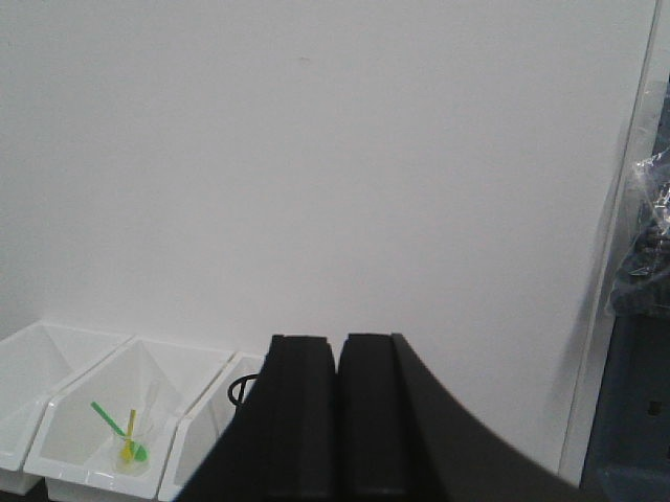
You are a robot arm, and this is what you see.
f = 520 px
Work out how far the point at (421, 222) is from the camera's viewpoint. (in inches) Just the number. 26.5
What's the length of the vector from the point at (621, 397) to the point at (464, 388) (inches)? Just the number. 7.5
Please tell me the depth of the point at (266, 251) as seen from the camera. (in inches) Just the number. 28.3
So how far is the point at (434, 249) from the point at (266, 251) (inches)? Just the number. 9.1
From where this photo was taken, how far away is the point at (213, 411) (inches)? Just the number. 25.5
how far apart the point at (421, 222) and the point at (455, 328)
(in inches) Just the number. 6.1
